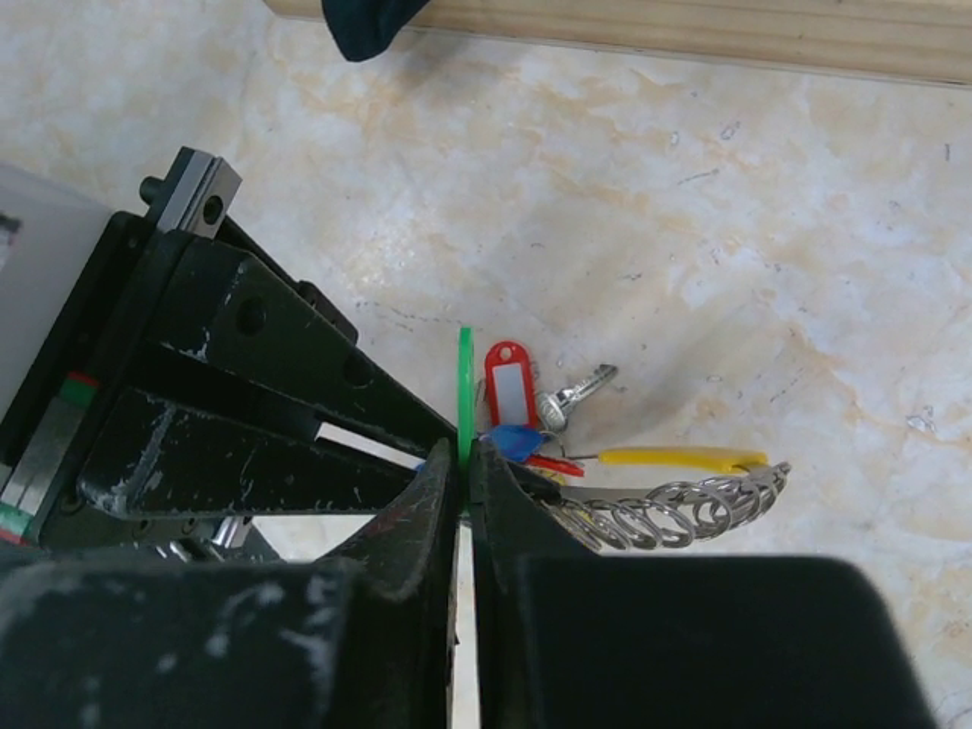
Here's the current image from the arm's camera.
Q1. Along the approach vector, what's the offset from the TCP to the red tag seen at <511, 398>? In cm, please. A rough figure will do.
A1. Approx. 9 cm.

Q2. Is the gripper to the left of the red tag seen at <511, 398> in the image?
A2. Yes.

